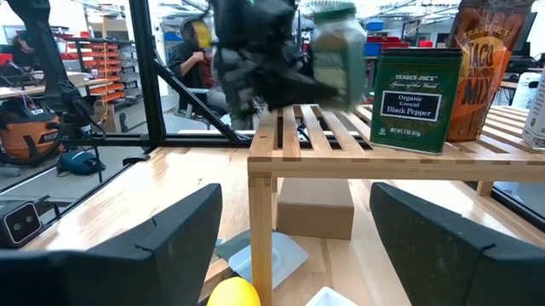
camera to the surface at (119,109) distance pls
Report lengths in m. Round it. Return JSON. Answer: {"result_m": 3.57}
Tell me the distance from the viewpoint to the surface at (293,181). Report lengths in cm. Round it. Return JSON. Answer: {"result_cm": 44}
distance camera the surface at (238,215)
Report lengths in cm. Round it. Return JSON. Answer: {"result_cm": 44}
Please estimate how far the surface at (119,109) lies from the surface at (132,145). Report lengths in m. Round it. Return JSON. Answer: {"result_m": 3.25}
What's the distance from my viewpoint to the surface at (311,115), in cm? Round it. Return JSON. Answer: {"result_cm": 35}
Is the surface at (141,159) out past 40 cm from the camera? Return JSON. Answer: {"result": true}
